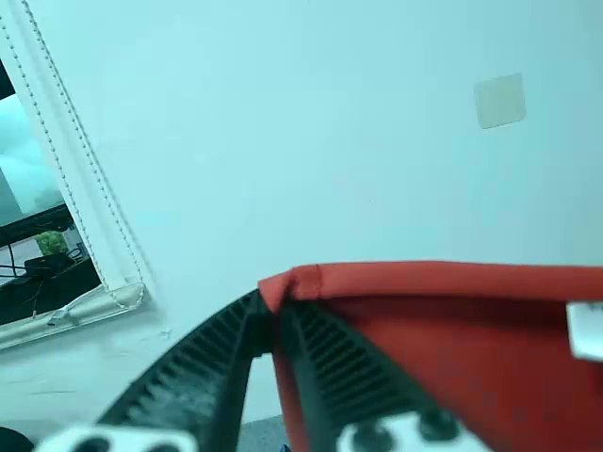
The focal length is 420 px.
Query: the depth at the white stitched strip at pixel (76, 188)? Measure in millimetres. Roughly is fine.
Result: about 603 mm
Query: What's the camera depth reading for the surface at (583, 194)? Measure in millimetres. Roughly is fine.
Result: about 560 mm
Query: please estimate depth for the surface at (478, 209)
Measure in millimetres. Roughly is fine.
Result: about 575 mm
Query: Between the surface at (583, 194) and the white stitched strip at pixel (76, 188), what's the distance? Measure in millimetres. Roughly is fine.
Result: about 689 mm
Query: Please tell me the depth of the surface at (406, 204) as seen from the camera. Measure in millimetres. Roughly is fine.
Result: about 578 mm
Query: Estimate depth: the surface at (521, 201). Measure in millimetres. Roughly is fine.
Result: about 568 mm
